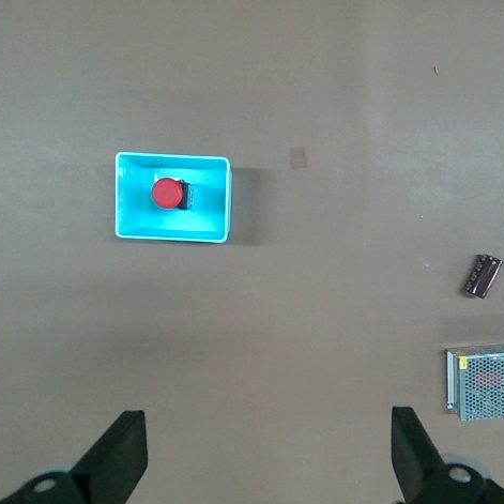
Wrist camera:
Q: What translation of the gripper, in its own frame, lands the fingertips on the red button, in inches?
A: left: 6.0 inches, up: 4.6 inches and forward: 14.2 inches
